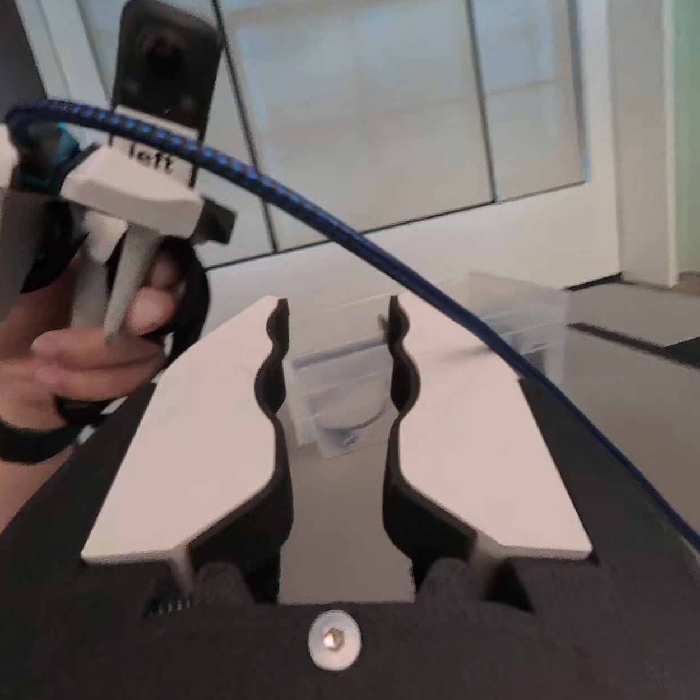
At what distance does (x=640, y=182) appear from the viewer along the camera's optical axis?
3010 mm

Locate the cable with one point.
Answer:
(388,266)

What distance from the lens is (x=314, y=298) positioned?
2.92 meters

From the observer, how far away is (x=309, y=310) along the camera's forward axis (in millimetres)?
2923

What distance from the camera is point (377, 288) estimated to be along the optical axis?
2992mm

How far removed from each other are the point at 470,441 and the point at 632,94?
372.1cm

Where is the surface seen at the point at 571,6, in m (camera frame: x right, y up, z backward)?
(1.447, 2.262, -2.867)

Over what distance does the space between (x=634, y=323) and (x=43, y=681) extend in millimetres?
697

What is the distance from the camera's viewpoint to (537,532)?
67 mm

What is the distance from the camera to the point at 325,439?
43.7 centimetres

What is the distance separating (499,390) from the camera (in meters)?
0.09

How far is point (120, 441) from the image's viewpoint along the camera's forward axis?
8.0 cm

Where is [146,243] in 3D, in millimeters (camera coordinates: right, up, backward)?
(-62, 33, -133)

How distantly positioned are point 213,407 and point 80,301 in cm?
13.2

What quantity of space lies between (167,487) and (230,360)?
3.4 cm
